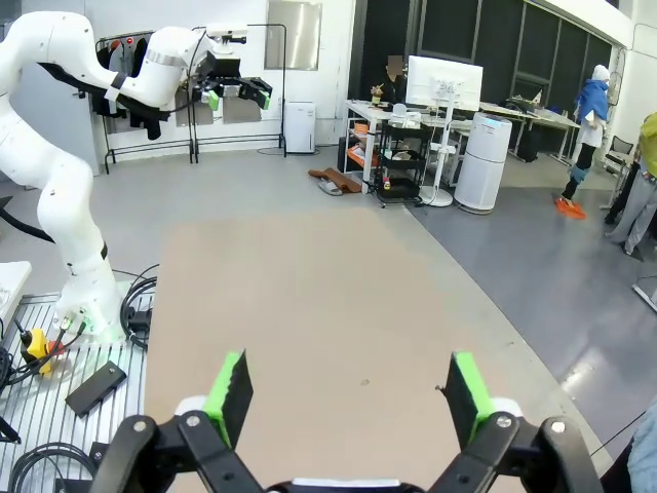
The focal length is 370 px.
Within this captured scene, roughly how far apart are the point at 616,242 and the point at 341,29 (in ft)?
12.39

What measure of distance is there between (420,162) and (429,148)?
6.98 inches

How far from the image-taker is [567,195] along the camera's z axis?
3473 millimetres

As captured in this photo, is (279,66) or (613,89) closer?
(279,66)

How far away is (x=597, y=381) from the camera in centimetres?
155.4

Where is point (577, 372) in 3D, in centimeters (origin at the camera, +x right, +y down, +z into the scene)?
(137.9, 65.0, 162.7)

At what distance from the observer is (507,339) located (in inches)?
72.58

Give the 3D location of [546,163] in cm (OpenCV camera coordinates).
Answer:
(340.3, -142.1, 489.9)

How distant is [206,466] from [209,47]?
27.48 inches

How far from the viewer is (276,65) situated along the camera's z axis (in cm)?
366.3

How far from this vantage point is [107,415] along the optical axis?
59.8 centimetres

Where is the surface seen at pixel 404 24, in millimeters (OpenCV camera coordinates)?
(897, -2707, 3647)

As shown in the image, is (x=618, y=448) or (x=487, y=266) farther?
(x=487, y=266)

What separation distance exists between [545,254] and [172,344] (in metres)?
2.90

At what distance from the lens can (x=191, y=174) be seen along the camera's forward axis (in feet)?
11.41

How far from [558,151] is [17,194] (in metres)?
7.72

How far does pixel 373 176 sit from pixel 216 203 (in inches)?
55.89

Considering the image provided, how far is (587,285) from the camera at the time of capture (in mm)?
2315

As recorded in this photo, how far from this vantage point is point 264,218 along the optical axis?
993mm

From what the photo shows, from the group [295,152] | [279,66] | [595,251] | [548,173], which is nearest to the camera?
[595,251]

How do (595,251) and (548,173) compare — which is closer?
(595,251)

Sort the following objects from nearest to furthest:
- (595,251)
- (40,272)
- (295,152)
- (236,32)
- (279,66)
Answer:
(236,32) < (40,272) < (595,251) < (279,66) < (295,152)

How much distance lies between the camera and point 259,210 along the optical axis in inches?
114.79
